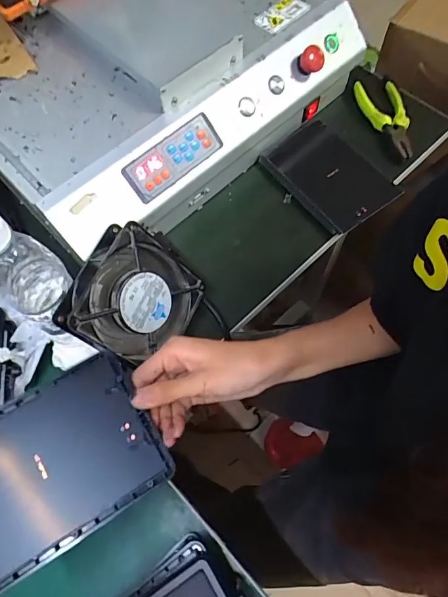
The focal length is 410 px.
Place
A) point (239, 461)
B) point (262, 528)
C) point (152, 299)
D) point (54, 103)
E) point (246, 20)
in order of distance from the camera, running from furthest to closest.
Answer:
point (239, 461)
point (262, 528)
point (246, 20)
point (54, 103)
point (152, 299)

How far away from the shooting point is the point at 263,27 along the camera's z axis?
0.476 metres

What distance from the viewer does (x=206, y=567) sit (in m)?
0.344

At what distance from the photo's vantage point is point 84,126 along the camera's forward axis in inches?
17.25

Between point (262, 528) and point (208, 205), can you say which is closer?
point (208, 205)

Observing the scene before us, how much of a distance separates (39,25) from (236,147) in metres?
0.299

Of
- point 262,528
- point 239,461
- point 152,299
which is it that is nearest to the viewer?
point 152,299

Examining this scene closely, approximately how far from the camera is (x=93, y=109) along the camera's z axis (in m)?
0.448

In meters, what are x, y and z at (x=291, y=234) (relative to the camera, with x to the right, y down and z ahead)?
(0.085, -0.081, 0.511)

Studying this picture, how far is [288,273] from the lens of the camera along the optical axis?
0.487 m

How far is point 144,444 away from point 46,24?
0.519 m

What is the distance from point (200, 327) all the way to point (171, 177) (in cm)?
17.0

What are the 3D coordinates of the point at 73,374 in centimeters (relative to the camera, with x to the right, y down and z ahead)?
(-12.4, 6.3, 33.5)

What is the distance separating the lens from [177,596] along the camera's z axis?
34.1 centimetres

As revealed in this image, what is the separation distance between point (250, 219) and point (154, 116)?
0.169m

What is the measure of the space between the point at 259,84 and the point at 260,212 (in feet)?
0.486

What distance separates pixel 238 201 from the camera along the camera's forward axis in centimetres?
53.4

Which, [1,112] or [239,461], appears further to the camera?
[239,461]

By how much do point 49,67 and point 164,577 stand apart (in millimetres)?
551

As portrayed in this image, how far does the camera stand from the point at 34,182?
0.414 meters

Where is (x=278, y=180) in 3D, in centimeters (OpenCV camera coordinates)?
(7.1, -15.4, 53.0)

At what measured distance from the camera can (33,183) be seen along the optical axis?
414 mm

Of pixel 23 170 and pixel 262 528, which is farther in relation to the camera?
pixel 262 528
